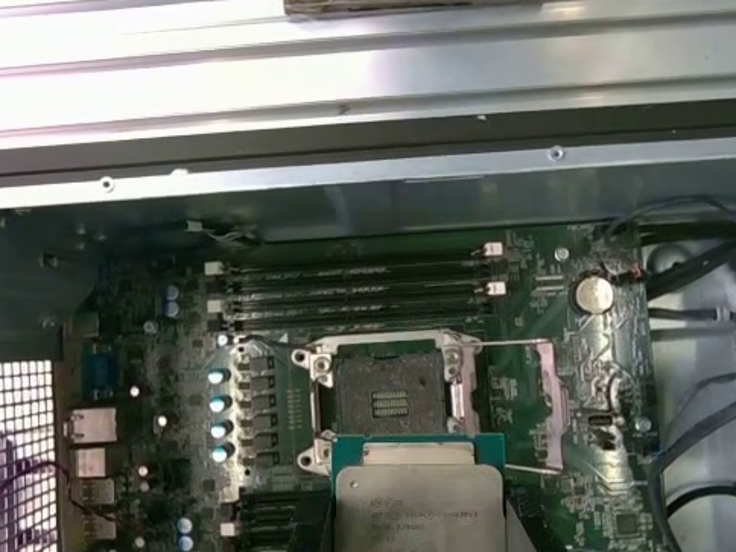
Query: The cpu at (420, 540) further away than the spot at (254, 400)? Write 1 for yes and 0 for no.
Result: 0
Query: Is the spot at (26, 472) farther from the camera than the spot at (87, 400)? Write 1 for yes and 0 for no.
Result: 0
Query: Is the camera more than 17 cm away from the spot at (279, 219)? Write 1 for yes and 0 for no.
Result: 1
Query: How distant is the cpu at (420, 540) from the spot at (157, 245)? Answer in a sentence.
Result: As the crow flies, the spot at (157, 245) to the cpu at (420, 540) is 22.1 cm.
